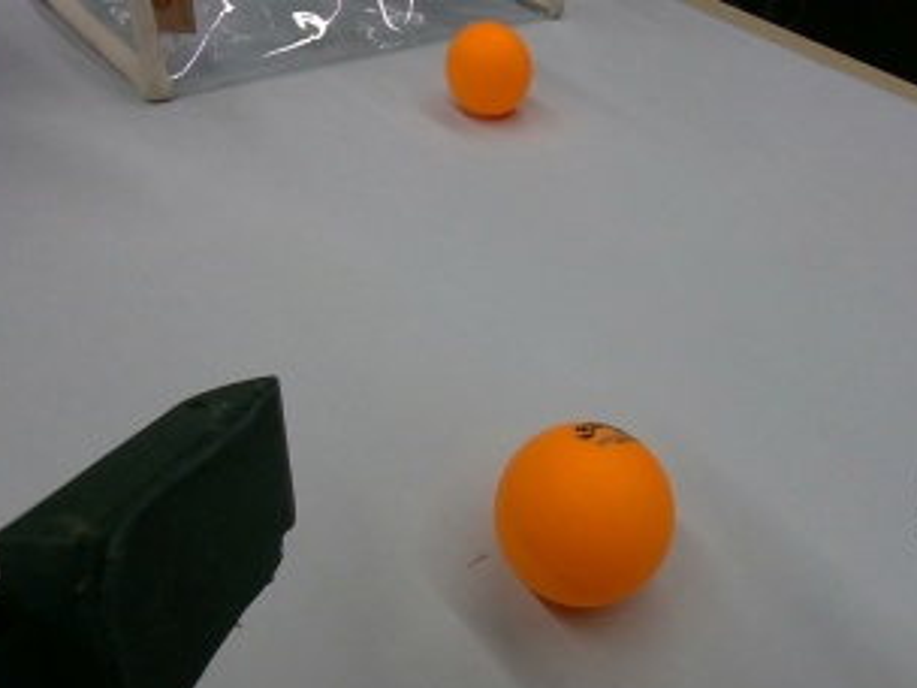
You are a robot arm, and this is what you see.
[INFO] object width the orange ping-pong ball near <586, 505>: 37 millimetres
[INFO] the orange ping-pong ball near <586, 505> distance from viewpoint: 128 millimetres
